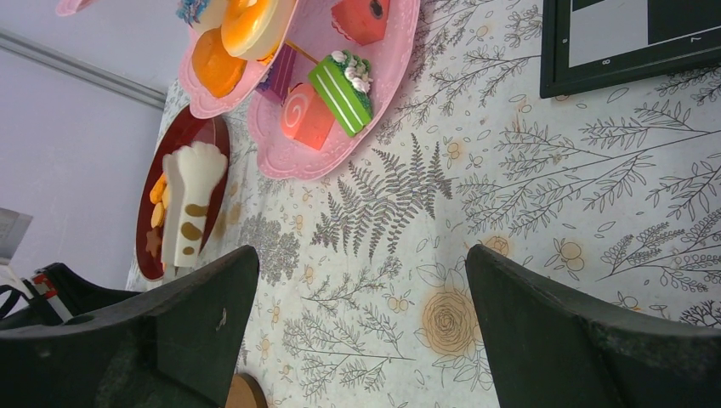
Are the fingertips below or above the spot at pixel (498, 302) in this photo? above
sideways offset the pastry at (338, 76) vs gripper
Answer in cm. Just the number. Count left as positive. 2.2
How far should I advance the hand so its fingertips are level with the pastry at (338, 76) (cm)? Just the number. 21.4
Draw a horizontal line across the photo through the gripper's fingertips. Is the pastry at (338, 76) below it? no
